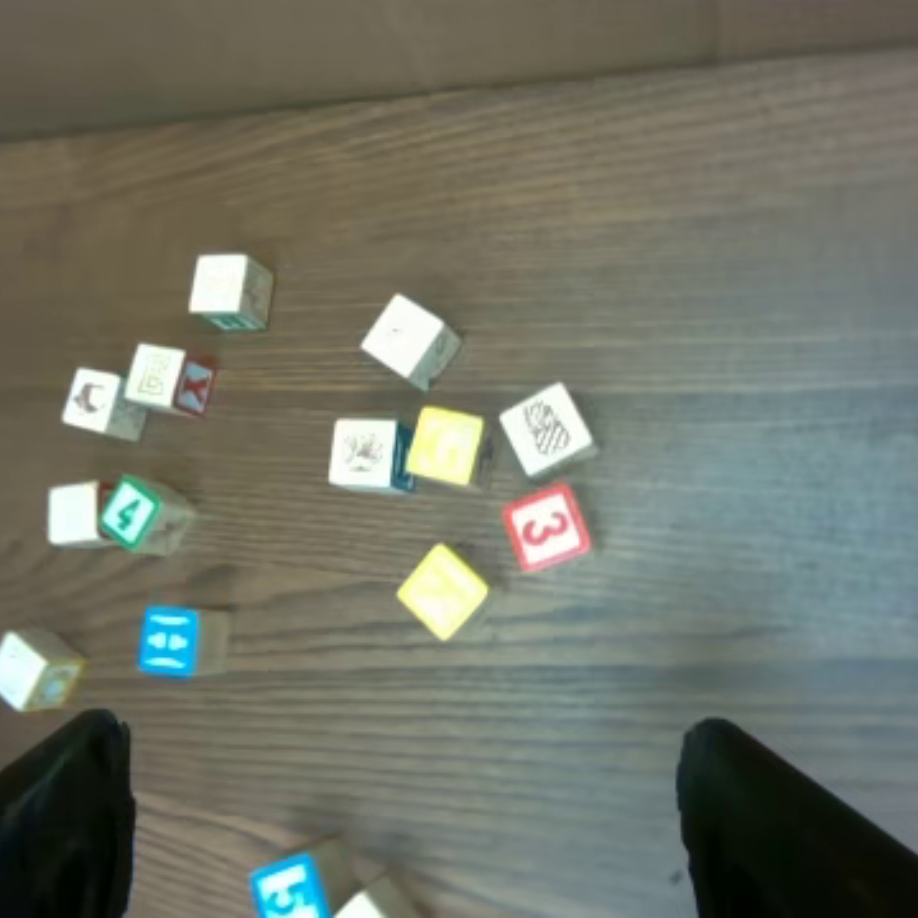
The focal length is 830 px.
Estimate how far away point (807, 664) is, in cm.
32.5
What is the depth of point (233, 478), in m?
0.433
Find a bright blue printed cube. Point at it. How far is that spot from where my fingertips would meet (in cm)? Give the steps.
Where the fingertips would meet: at (421, 759), depth ≈ 9.5 cm
Bright blue printed cube: at (184, 633), depth ≈ 38.9 cm
Ahead = object depth − fingertip depth = 38.9 − 9.5 = 29.4 cm
Right of the fingertips ≈ -11.2 cm
Down from the fingertips ≈ 4.9 cm
Straight-line distance = √(ahead² + right² + down²) = √(29.4² + (-11.2)² + 4.9²) = 31.8 cm
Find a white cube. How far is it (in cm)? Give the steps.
Position in the image: (411, 342)
Opposite edges: (377, 318), (445, 364)
Size in pixels = √((445 − 377)² + (364 − 318)²) = 82 px
Real size ≈ 3.8 cm
Depth = focal length × real size / size in pixels = 830 × 3.8 / 82 = 38.5 cm
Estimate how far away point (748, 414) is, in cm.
35.1
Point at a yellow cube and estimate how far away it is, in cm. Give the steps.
Position in the image: (444, 590)
Opposite edges: (417, 616), (466, 567)
Size in pixels = √((466 − 417)² + (616 − 567)²) = 69 px
Real size ≈ 3.0 cm
Depth = focal length × real size / size in pixels = 830 × 3.0 / 69 = 36.1 cm
